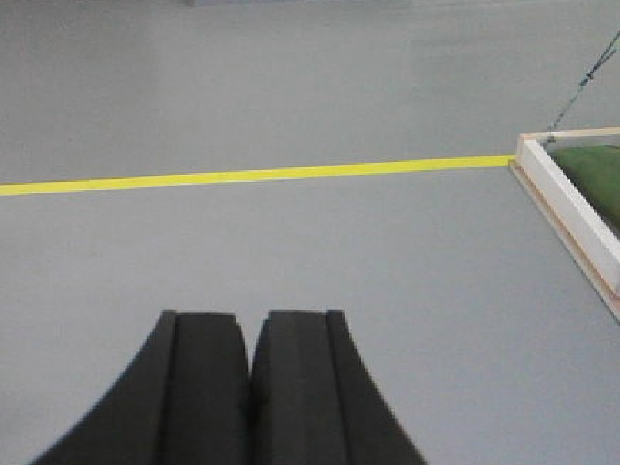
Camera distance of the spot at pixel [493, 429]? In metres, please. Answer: Estimated at 1.202 metres.
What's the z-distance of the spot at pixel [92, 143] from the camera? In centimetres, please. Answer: I'd say 199.7 centimetres.
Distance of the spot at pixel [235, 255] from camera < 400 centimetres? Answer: Yes
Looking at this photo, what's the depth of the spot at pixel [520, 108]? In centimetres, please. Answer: I'd estimate 214.0 centimetres.
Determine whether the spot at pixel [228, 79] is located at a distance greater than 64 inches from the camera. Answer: Yes
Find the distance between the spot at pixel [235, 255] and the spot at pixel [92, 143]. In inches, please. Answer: About 27.6 inches apart.
